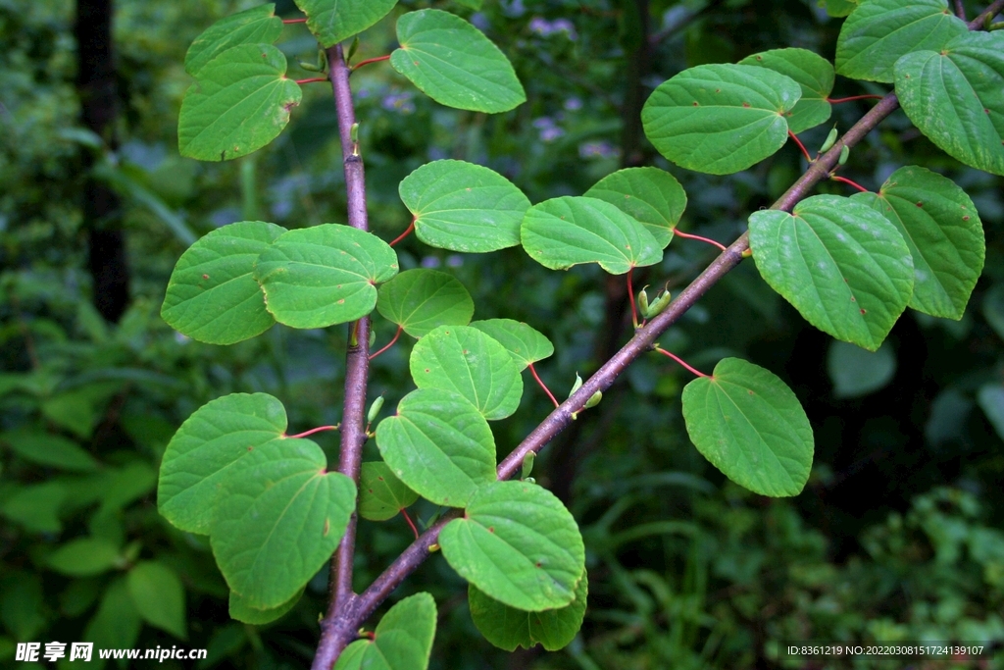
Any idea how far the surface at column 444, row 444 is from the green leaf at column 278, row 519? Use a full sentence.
The surface at column 444, row 444 and the green leaf at column 278, row 519 sit about 7.8 cm from each other.
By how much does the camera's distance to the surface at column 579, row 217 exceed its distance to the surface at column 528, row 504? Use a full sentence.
The camera's distance to the surface at column 579, row 217 is greater than its distance to the surface at column 528, row 504 by 8.5 cm.
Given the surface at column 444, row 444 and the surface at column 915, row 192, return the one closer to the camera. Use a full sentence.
For the surface at column 444, row 444 versus the surface at column 915, row 192, closer to the camera is the surface at column 444, row 444.
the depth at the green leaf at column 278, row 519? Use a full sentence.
Judging by eye, the green leaf at column 278, row 519 is 37.3 cm from the camera.
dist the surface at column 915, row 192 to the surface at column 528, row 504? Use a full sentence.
The 3D distance between the surface at column 915, row 192 and the surface at column 528, row 504 comes to 26.5 cm.
